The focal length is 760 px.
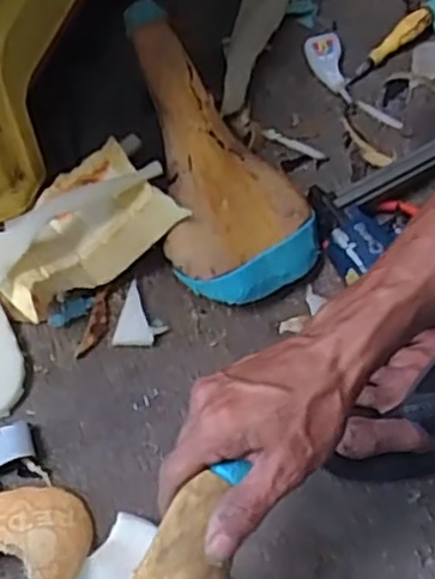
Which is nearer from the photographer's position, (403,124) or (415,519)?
(415,519)

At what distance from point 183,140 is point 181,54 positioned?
7.2 cm

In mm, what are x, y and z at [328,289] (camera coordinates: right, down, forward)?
(100, 2, 702)

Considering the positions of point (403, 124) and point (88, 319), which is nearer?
point (88, 319)

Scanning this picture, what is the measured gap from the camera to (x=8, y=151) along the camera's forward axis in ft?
2.204

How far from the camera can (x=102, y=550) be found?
0.588 metres

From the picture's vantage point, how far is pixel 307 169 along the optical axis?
2.472 ft

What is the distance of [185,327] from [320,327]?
0.250 m

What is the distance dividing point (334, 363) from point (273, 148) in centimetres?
37.7

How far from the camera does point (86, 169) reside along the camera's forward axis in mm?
688

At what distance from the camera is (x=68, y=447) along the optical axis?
2.062 feet

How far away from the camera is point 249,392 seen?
0.418 m

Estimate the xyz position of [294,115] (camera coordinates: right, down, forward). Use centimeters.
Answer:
(7.4, -16.9, 77.6)

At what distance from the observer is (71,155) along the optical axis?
770 millimetres

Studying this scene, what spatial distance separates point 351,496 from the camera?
62.6 cm

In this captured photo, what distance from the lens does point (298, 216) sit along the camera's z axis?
68.3 centimetres

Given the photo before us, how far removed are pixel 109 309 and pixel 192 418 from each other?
10.27 inches

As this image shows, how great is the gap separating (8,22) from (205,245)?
23.4cm

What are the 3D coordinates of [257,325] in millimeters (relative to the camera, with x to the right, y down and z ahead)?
(35, 33, 682)

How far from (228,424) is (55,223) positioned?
0.328m
